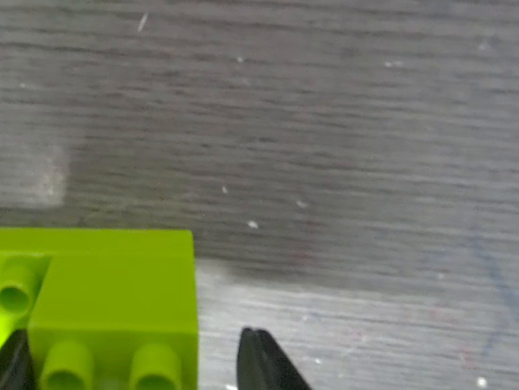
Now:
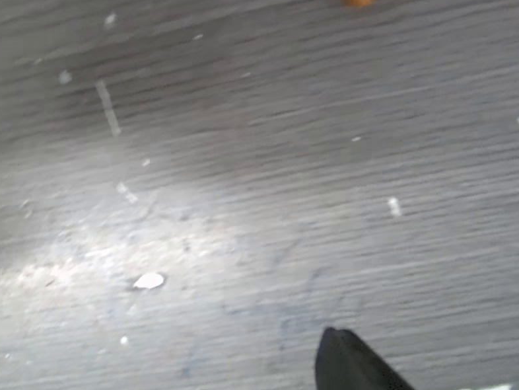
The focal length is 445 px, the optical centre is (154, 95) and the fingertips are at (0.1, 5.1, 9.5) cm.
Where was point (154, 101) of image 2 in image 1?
out of view
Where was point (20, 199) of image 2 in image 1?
[453, 178]
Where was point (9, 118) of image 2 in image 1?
[509, 59]
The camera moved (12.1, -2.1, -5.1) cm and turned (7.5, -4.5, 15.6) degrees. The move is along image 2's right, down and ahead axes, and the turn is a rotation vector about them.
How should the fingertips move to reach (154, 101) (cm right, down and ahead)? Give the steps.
Match in image 1: out of view, so can't triangulate
Estimated depth: about 13.2 cm
Right of the camera = (x - centre x) * depth / focal length = (154 - 154) * 13.2 / 445 = 0.0 cm
Down from the camera = (y - centre y) * depth / focal length = (101 - 95) * 13.2 / 445 = 0.2 cm
Offset = (right, down, depth) - fingertips = (0.0, 0.2, 13.2) - (0.1, 5.1, 9.5) = (-0.1, -4.9, 3.7) cm
Would closing now pinch that exact spot? no
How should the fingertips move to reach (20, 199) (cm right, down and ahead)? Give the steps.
Match in image 1: (453, 178)
Lens distortion: small
Without the rotation = (453, 178) rotated by (-7.5, 4.5, -15.6) degrees = (535, 149)
Parallax in x = 535 - 20 = 515 px
Pixels from centre = 535 - 154 = 381 px
Depth = (focal length * move right - pixels from centre * move ahead) / parallax = (445 * 12.1 - 381 * (-5.1)) / 515 = (5384.5 - (-1943.1)) / 515 = 7327.6 / 515 = 14.2 cm
Right of the camera: about -4.3 cm
Down from the camera: about 3.1 cm
Offset = (right, down, depth) - fingertips = (-4.3, 3.1, 14.2) - (0.1, 5.1, 9.5) = (-4.4, -2.0, 4.7) cm
Would closing now pinch that exact spot? no
